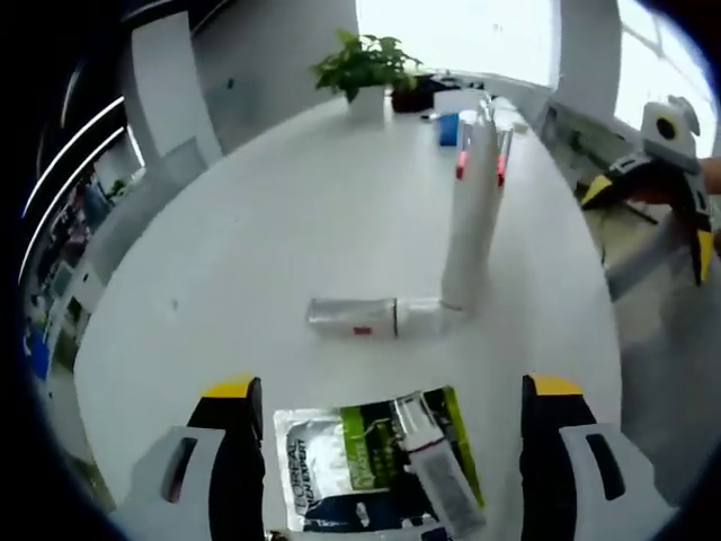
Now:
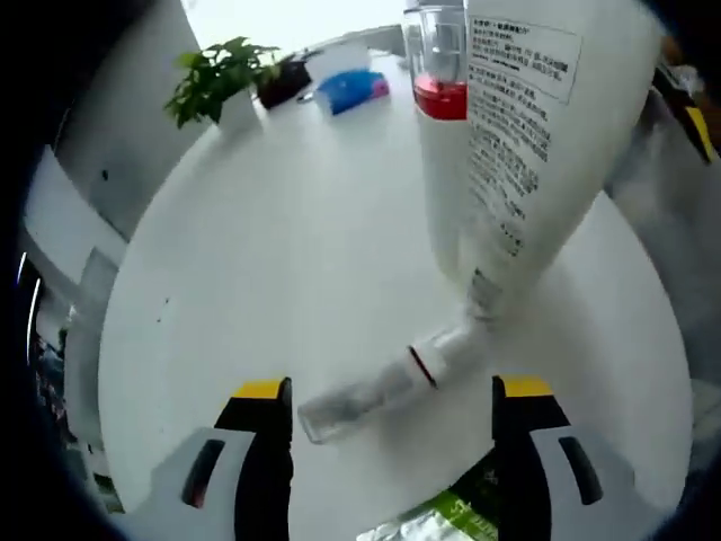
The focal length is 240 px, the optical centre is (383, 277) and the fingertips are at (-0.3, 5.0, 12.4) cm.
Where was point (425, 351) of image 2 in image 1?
[402, 307]
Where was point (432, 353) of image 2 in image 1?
[405, 310]
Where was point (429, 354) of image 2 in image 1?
[403, 310]
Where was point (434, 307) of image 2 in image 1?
[425, 283]
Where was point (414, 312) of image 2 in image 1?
[410, 284]
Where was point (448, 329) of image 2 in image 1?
[424, 303]
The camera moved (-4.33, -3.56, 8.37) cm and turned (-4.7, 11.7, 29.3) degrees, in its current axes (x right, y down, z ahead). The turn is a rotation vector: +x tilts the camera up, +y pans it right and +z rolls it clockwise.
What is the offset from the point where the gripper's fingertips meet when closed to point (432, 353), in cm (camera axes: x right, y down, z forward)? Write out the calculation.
Same point in image 1: (405, 310)
Lens distortion: small
With the camera's turn undone = (405, 310) rotated by (4.7, -11.7, -29.3) degrees = (366, 288)
Shift in x = 366 - 432 = -66 px
Pixels from centre = 366 - 383 = -17 px
Depth = (focal length * move right - pixels from centre * move ahead) / shift = (240 * (-4.33) - (-17) * 8.37) / (-66) = (-1039.2 - (-142.29)) / (-66) = -896.91 / (-66) = 13.6 cm
Right of the camera ≈ 2.9 cm
Down from the camera ≈ 4.5 cm
From the fingertips = (right, down, depth) - fingertips = (2.9, 4.5, 13.6) - (-0.3, 5.0, 12.4) = (3.2, -0.5, 1.2) cm
Would the fingertips close on that exact spot? maybe
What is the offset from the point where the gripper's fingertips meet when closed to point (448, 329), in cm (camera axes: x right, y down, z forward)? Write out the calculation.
Same point in image 1: (424, 303)
Lens distortion: small
With the camera's turn undone = (424, 303) rotated by (4.7, -11.7, -29.3) degrees = (379, 273)
Shift in x = 379 - 448 = -69 px
Pixels from centre = 379 - 383 = -4 px
Depth = (focal length * move right - pixels from centre * move ahead) / shift = (240 * (-4.33) - (-4) * 8.37) / (-69) = (-1039.2 - (-33.48)) / (-69) = -1005.72 / (-69) = 14.6 cm
Right of the camera ≈ 4.1 cm
Down from the camera ≈ 3.3 cm
From the fingertips = (right, down, depth) - fingertips = (4.1, 3.3, 14.6) - (-0.3, 5.0, 12.4) = (4.4, -1.7, 2.2) cm
Would the fingertips close on that exact spot? no
